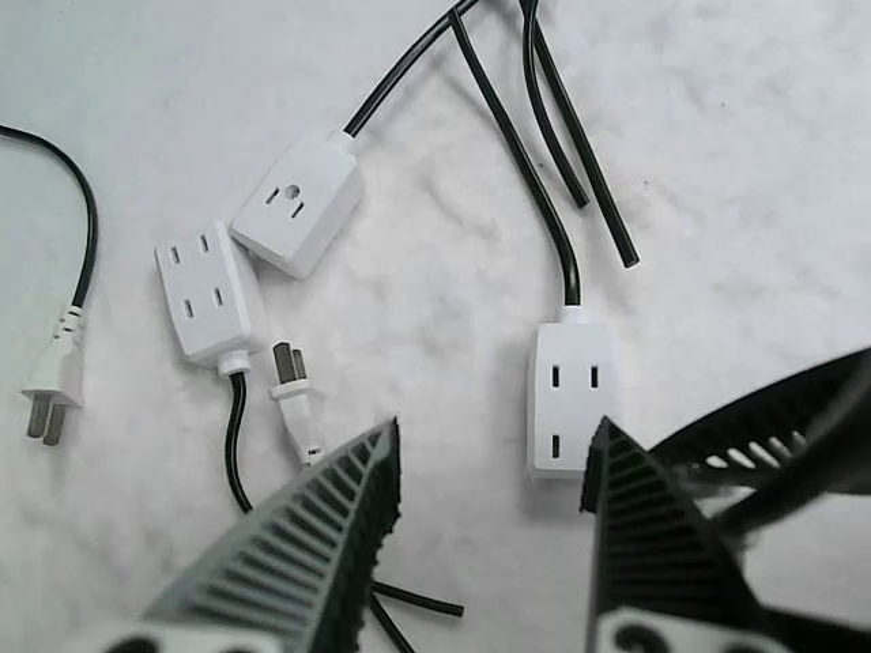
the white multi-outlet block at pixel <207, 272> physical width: 28 mm.
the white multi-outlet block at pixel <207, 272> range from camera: 201 mm.
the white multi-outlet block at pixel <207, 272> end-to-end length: 48 mm.
